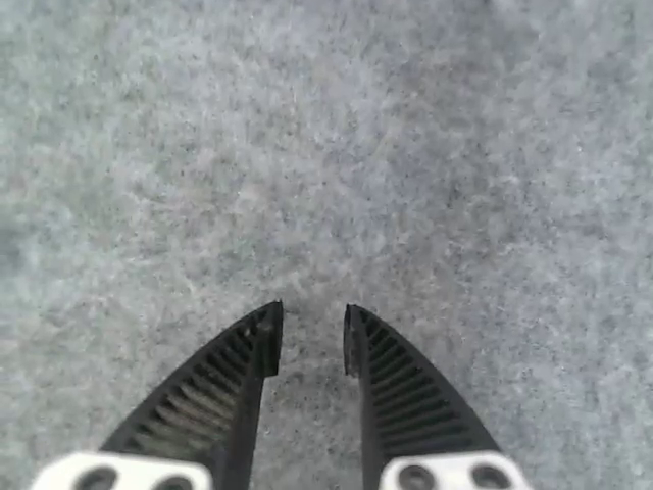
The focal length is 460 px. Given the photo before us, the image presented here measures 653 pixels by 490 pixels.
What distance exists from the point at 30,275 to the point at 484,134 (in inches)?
5.55

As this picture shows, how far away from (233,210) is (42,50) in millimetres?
71

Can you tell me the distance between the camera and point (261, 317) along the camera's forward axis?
11.8 cm

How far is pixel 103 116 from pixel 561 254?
0.147 meters

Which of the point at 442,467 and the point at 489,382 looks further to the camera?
the point at 489,382

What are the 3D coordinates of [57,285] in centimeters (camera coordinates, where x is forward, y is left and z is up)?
(12.9, 7.8, -1.1)

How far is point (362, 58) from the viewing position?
144mm

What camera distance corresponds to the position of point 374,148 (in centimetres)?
14.3

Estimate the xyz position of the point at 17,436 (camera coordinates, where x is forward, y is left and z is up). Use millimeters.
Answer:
(126, 87, -52)

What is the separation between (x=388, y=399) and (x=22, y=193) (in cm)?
11.4

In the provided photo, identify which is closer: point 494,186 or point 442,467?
point 442,467

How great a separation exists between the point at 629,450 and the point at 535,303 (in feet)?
0.185

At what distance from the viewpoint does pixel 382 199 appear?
14.2 centimetres

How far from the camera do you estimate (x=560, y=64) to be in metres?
0.152

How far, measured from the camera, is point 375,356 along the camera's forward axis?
112mm

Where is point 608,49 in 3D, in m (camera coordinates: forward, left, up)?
(0.155, -0.092, 0.066)

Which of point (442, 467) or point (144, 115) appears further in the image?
point (144, 115)

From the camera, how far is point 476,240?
146 mm

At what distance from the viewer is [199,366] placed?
0.332 feet

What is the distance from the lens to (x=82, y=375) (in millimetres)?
129

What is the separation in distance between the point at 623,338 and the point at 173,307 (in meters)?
0.141
